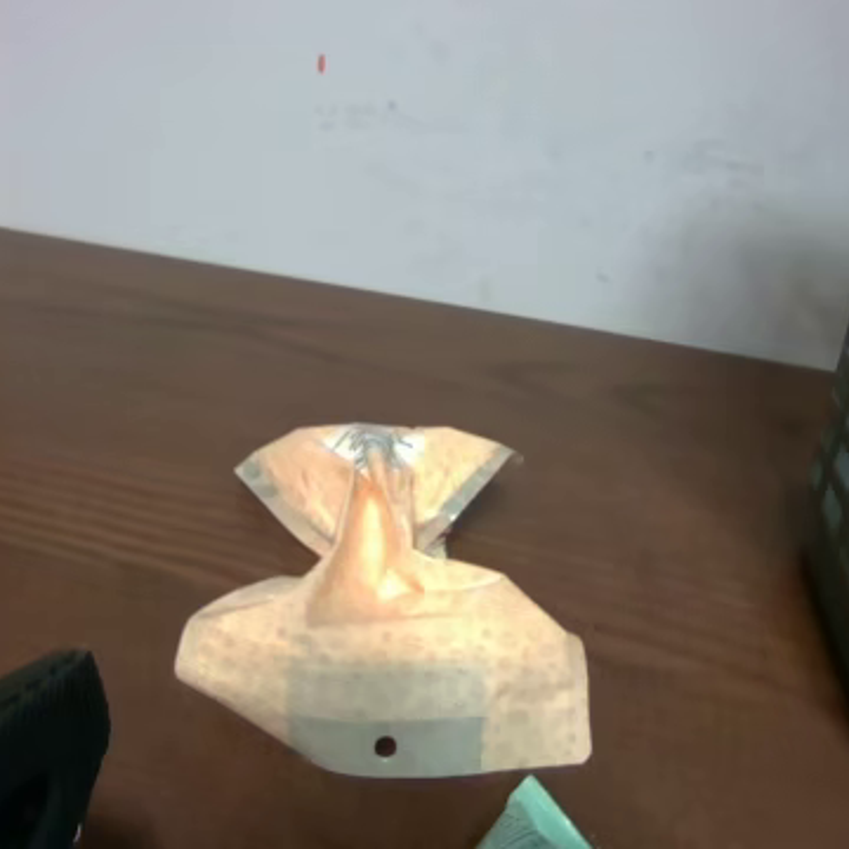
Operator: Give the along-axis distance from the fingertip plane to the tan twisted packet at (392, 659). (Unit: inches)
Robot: 5.0 in.
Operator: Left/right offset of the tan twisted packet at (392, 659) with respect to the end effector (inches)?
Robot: 1.0 in left.
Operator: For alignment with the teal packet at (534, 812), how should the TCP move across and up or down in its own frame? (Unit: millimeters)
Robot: 23 mm right, 152 mm down.
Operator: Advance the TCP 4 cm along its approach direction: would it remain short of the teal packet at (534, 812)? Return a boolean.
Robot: True
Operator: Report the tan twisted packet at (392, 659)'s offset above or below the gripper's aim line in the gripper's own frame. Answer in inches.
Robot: 4.5 in down.
